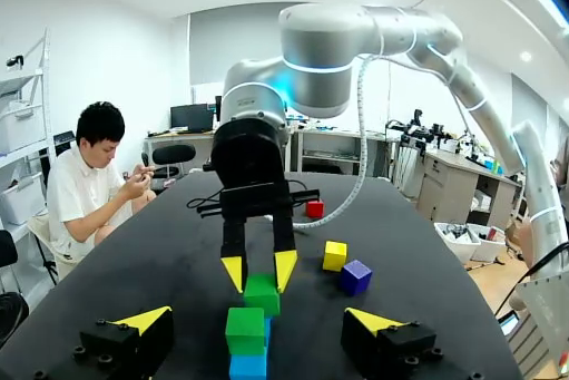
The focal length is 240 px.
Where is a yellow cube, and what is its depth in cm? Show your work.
Pixel: (336, 251)
Edges: (333, 270), (337, 242)
Size in the image = √((337 - 333)² + (270 - 242)²) = 28 px
Physical size ≈ 4.0 cm
Depth = focal length × physical size / size in the image = 240 × 4.0 / 28 = 34.3 cm
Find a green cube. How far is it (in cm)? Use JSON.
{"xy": [244, 321], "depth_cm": 18.1}
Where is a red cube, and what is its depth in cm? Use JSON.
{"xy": [314, 208], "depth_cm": 46.5}
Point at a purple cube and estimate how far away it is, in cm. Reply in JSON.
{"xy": [355, 275], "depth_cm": 26.5}
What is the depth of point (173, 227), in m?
0.445
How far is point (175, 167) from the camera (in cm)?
230.3
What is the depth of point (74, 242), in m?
0.864
